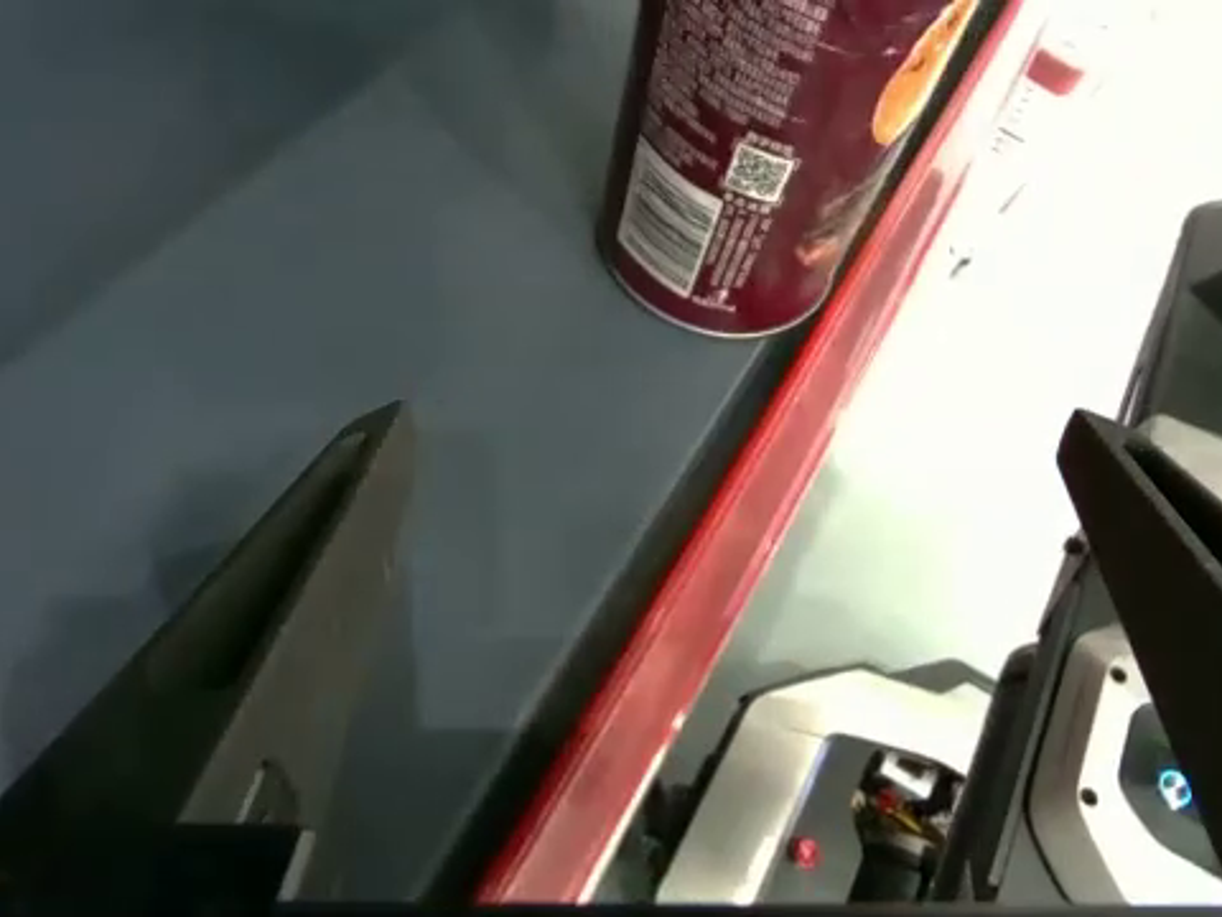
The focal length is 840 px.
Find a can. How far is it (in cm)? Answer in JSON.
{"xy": [780, 87], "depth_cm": 15.2}
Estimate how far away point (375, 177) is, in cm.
22.4
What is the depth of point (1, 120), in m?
0.213
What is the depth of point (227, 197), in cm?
21.4
